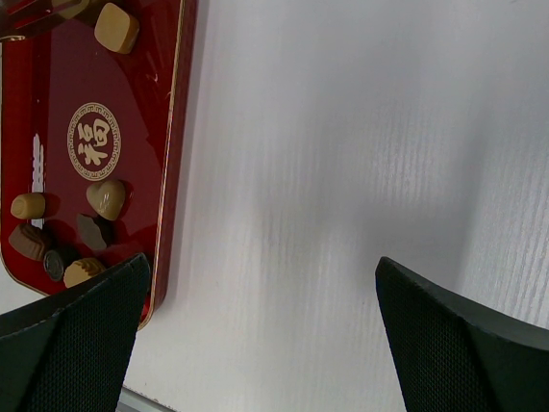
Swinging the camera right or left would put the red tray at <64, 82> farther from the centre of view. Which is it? right
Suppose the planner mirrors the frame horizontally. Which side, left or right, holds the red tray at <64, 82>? right
